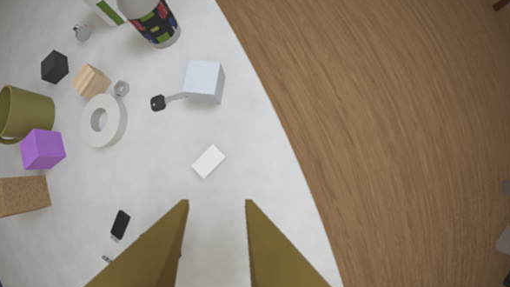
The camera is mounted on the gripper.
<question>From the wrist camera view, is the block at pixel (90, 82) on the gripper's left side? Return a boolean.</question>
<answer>True</answer>
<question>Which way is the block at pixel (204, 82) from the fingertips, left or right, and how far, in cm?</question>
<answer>1.6 centimeters left</answer>
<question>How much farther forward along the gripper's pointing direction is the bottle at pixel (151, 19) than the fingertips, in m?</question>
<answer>0.110 meters</answer>
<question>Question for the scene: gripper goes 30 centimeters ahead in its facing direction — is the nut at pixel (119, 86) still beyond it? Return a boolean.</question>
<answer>False</answer>
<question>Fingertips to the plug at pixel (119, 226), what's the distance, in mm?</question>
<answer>183 millimeters</answer>
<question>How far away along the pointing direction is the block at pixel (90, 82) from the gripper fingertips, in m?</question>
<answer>0.125 meters</answer>
